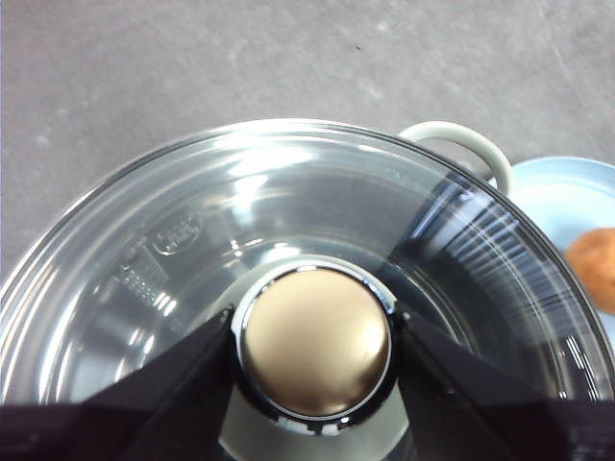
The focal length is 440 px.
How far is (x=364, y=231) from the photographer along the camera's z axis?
221mm

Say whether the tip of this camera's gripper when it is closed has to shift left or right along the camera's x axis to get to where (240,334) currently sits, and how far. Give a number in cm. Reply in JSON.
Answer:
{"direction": "left", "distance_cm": 1.9}

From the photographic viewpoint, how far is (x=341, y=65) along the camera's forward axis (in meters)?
0.427

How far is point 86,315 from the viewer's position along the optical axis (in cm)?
18.7

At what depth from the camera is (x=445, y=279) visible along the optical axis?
0.210 meters

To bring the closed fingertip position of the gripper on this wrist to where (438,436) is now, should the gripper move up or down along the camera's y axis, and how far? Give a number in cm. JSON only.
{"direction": "down", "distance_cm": 2.0}

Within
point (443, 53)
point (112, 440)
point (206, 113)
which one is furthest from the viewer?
point (443, 53)

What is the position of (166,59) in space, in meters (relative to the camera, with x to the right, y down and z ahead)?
(-0.142, -0.165, 0.420)

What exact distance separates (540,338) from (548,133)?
28.0 cm

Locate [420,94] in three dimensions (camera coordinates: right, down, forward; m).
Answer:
(0.100, -0.130, 0.415)

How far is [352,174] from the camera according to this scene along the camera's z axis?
0.712 feet

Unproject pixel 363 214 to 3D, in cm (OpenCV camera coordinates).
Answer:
(2.5, -0.8, 22.0)

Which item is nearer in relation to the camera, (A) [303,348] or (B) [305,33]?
(A) [303,348]

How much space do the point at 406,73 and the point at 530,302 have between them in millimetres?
300

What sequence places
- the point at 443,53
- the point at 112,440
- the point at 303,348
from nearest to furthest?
1. the point at 112,440
2. the point at 303,348
3. the point at 443,53

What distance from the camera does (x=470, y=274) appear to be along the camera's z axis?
20.4 cm

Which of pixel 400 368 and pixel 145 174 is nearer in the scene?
pixel 400 368

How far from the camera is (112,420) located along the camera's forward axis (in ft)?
0.221

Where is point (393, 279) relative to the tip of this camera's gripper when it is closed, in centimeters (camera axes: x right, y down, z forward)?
(3.9, -0.2, 8.4)

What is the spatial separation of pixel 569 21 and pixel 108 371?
53.7cm

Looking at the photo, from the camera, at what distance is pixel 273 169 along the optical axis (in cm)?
21.4

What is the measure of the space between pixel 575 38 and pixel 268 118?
1.094ft

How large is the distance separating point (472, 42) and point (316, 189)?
328 millimetres

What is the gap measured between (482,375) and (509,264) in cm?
12.1

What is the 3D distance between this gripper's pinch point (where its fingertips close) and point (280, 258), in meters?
0.074

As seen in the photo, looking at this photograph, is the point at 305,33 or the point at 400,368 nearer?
the point at 400,368

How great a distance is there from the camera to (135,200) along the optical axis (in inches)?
7.78
